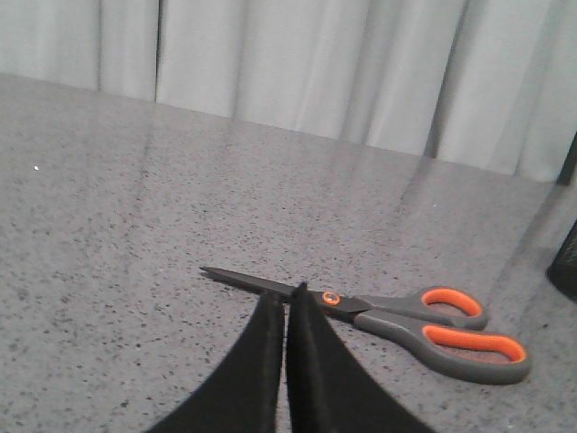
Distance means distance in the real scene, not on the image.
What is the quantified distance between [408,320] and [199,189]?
20.6 cm

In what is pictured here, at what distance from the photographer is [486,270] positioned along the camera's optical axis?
378 millimetres

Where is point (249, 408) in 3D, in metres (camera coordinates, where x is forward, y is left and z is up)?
(0.068, 0.006, -0.028)

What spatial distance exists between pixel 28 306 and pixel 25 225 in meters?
0.080

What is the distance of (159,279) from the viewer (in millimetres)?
263

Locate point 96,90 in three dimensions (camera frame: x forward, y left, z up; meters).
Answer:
(0.583, 0.250, 0.163)

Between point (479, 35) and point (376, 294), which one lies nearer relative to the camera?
point (376, 294)

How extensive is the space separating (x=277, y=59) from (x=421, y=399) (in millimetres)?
478

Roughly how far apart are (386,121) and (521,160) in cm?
26.1

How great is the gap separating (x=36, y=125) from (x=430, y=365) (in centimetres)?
40.5

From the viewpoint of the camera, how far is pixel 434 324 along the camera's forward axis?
0.894 ft

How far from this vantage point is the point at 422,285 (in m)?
0.332

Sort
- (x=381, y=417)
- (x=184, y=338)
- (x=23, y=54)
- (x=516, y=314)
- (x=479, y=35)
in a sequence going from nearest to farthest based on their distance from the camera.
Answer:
(x=381, y=417) < (x=184, y=338) < (x=516, y=314) < (x=23, y=54) < (x=479, y=35)

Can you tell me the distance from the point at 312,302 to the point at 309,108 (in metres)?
0.538

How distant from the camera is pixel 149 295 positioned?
0.249m

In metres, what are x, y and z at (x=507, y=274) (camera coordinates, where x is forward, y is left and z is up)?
(0.382, -0.183, -0.048)

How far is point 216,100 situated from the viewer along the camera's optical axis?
23.74 inches

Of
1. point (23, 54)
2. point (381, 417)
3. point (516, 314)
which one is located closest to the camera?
point (381, 417)

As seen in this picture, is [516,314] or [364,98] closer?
[516,314]

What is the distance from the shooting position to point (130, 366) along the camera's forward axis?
20.4 centimetres

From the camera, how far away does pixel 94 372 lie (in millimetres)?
197

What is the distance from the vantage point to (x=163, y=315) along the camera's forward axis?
9.37 inches
